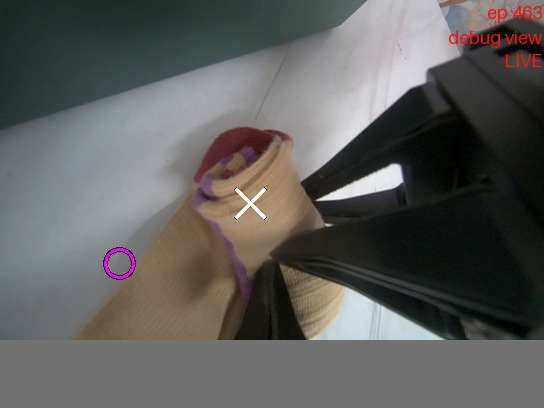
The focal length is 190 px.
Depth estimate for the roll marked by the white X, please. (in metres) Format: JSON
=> {"estimate_m": 0.071}
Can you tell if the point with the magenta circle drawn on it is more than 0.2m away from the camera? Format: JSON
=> {"estimate": false}
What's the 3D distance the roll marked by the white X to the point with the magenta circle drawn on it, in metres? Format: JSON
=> {"estimate_m": 0.062}
